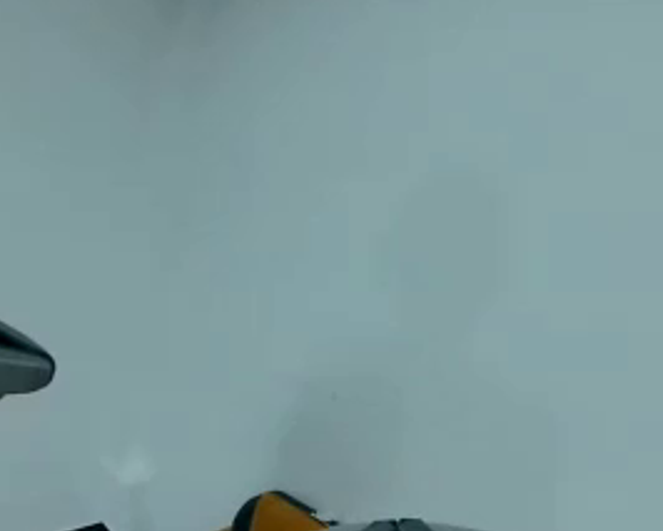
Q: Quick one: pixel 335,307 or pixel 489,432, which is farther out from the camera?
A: pixel 335,307
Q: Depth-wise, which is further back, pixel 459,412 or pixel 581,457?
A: pixel 459,412
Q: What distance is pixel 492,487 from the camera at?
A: ~20.4 inches
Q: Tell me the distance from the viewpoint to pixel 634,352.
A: ~16.9 inches
